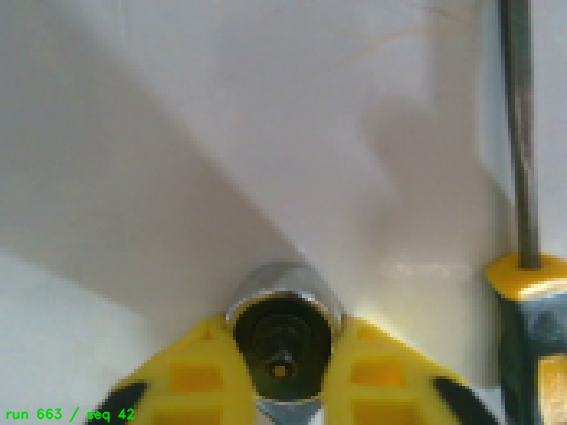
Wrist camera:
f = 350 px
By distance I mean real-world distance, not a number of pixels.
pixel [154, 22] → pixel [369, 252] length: 6.6 centimeters
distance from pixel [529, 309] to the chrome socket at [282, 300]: 5.6 centimeters
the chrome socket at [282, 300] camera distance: 7.7 centimeters
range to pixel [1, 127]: 7.1 centimeters
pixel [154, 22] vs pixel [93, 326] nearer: Pixel [154, 22]
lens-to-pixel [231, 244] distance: 8.2 centimeters
